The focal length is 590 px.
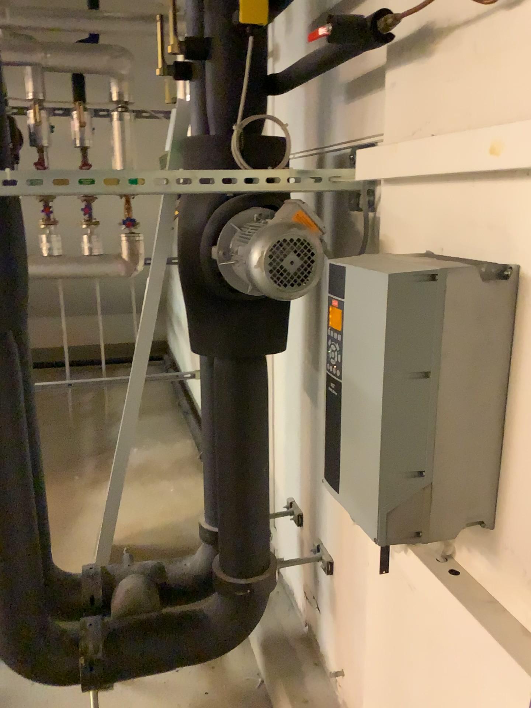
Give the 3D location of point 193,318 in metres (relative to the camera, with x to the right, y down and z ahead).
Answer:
(-0.18, -0.07, 1.50)

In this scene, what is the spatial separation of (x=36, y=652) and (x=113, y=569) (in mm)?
429

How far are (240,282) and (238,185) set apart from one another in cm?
27

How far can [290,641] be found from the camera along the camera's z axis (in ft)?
6.59

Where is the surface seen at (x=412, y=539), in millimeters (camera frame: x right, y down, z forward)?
(226, 295, 902)

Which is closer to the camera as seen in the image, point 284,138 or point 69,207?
point 284,138

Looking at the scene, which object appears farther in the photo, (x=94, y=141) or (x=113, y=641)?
(x=94, y=141)

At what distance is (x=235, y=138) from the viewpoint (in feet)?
4.44

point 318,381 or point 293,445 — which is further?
point 293,445

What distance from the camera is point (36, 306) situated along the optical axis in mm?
3881

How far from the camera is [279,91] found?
1442mm

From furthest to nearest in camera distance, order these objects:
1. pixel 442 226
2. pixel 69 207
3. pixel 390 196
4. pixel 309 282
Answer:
1. pixel 69 207
2. pixel 309 282
3. pixel 390 196
4. pixel 442 226

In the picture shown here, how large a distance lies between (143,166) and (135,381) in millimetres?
2017

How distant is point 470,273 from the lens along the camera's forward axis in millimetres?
825

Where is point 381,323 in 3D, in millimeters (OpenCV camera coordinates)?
(163, -31, 818)

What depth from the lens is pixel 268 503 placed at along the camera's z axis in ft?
7.20

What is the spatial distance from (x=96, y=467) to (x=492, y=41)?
331 centimetres

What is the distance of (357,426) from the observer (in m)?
0.93

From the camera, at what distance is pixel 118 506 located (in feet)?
10.2

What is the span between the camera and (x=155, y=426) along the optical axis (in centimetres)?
425

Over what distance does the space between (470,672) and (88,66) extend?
2713mm

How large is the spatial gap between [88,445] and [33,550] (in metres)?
2.36

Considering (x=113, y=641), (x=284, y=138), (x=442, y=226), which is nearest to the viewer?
(x=442, y=226)
